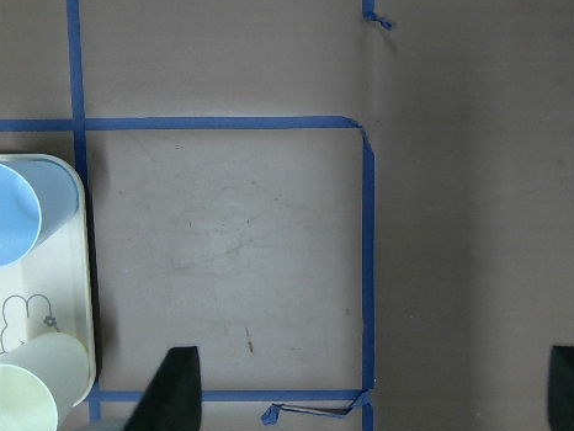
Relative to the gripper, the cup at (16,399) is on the left.
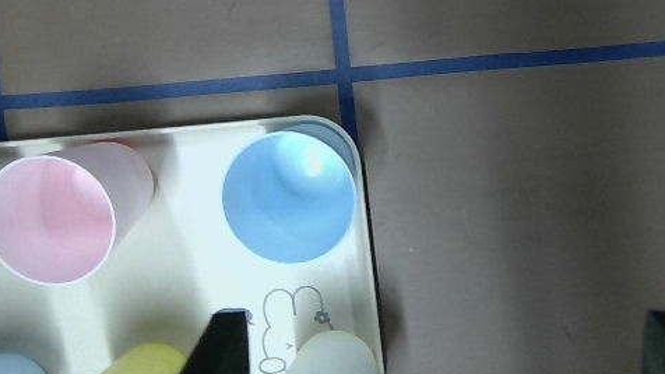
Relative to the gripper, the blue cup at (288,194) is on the left.
